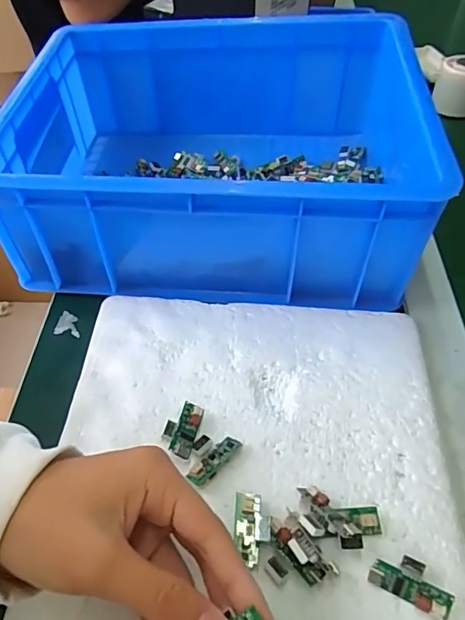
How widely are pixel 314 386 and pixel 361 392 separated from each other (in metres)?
0.032

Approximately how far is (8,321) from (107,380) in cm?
100.3

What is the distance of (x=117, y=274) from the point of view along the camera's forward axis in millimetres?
397

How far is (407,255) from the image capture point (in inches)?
14.14

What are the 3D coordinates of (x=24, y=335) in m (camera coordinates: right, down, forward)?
(-0.551, 0.065, 1.233)

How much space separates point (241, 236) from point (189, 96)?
0.250 metres

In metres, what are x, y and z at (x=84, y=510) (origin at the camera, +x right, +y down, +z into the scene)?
(-0.067, 0.090, 0.217)

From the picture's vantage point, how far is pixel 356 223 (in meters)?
0.344

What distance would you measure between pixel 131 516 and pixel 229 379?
5.62 inches

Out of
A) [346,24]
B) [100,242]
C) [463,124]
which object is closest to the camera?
[100,242]

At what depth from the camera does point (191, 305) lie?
399 mm

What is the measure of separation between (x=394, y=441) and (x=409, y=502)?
0.037 metres

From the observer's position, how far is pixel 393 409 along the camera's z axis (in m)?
0.344

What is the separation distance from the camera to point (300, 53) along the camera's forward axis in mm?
474

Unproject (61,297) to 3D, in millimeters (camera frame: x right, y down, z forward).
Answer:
(-152, -12, 414)

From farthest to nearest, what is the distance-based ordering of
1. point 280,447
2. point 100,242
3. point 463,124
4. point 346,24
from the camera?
point 463,124 > point 346,24 > point 100,242 > point 280,447

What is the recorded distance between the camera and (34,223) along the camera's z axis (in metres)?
0.354

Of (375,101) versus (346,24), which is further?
(375,101)

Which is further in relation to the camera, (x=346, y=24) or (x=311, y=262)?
(x=346, y=24)

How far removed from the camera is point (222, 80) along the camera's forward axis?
0.500 m

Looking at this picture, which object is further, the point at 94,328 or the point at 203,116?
the point at 203,116

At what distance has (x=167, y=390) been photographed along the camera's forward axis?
13.70 inches

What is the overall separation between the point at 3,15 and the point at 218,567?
4.420ft
